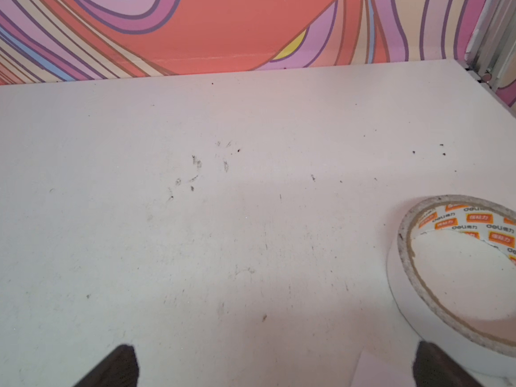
distance from fingertips to the tape roll at pixel (497, 356) ... 4.2 inches
